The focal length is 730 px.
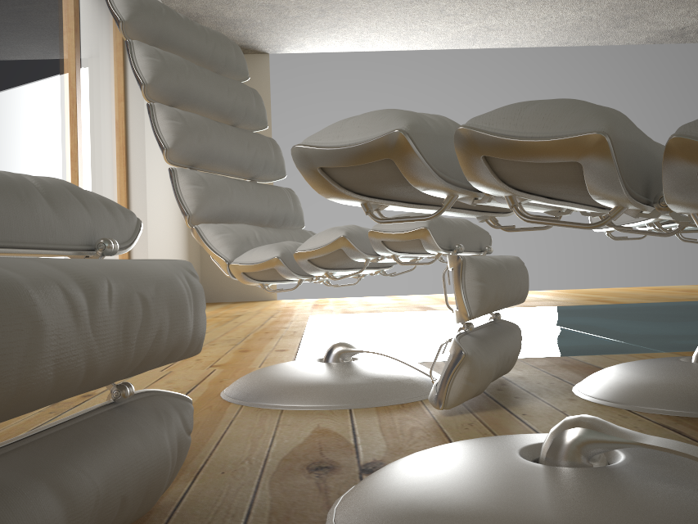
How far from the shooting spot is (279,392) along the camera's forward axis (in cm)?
153

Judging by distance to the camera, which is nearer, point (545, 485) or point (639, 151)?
point (639, 151)

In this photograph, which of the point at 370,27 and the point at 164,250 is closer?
the point at 164,250

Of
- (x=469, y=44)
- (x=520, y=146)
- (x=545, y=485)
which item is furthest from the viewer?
(x=469, y=44)

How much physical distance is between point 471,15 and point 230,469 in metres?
5.91

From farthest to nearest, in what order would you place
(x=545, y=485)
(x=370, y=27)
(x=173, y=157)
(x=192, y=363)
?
(x=370, y=27), (x=192, y=363), (x=173, y=157), (x=545, y=485)

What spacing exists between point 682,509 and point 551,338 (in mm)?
2055

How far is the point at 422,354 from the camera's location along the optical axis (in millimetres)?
2335

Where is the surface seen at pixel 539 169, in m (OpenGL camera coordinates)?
(0.15, 0.07, -0.57)

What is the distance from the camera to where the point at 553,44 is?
23.6 feet

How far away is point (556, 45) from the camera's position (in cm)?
723

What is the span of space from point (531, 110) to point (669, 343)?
2076 millimetres

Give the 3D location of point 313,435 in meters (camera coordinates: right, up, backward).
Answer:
(-0.06, -0.30, -1.25)

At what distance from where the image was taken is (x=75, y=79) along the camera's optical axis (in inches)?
158

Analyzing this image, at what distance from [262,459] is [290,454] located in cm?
5

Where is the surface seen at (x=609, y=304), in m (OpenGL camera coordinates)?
(1.63, -0.27, -4.54)

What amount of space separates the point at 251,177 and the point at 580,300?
146 inches

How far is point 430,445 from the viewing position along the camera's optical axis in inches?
45.1

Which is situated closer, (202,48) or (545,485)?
(545,485)

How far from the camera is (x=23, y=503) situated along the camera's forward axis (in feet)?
1.81

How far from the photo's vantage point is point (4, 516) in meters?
0.53

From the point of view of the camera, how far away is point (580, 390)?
154cm

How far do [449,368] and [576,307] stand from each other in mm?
3290
